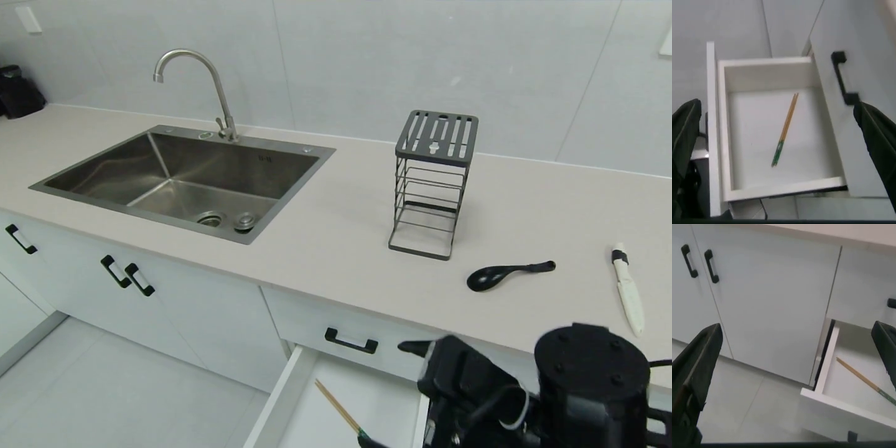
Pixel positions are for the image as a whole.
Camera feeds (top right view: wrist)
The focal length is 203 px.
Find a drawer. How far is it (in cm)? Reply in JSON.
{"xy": [751, 155], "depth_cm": 54.7}
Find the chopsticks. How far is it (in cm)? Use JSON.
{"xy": [784, 127], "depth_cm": 58.1}
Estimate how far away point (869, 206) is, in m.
0.314
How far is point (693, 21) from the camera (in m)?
1.195
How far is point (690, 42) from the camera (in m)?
1.133
